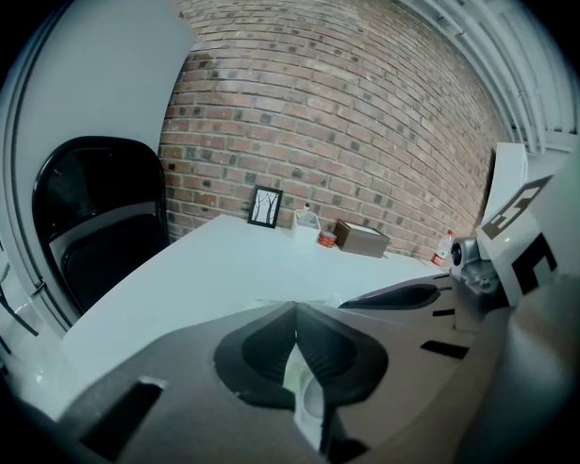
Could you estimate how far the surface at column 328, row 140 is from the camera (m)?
0.49 m
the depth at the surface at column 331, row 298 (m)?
0.27 m
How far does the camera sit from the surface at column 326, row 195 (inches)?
22 in
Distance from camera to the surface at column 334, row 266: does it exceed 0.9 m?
no
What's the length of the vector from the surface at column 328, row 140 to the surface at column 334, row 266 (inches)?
18 in
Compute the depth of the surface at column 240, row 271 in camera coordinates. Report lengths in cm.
28 cm
